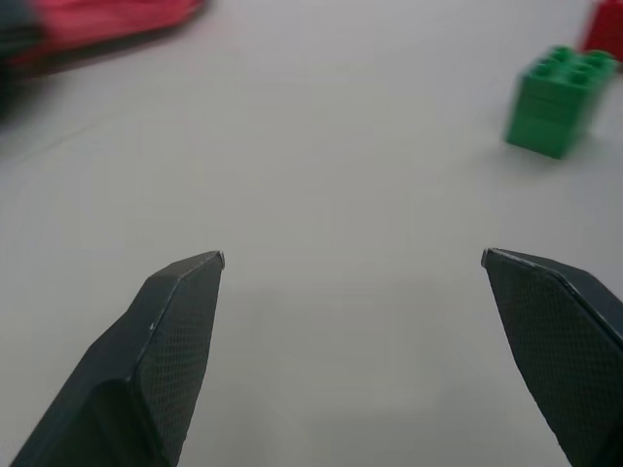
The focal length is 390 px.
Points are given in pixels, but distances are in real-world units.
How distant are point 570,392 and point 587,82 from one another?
15.2 centimetres

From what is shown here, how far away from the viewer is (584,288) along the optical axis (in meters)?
0.069

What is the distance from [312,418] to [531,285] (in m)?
0.055

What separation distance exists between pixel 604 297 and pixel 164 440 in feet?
0.260

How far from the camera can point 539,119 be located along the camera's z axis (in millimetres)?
177

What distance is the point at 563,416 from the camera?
0.070 meters

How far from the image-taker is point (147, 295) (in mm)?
69

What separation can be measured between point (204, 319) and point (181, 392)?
1.8 centimetres

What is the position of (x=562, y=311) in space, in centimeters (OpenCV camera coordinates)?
(4.6, 1.4, 7.0)

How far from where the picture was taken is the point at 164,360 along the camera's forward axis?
2.53 inches

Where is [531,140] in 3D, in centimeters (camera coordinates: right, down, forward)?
(10.6, -4.5, 18.2)

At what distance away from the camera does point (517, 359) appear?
85 mm

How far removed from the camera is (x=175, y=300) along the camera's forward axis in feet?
0.228

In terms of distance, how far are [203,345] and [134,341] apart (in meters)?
0.025

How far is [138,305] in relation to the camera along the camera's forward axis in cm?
6.7

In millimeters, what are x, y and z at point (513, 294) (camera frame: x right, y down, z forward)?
(46, 13, 87)

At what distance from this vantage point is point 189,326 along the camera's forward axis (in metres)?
0.075

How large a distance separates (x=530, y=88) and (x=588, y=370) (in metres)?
0.153
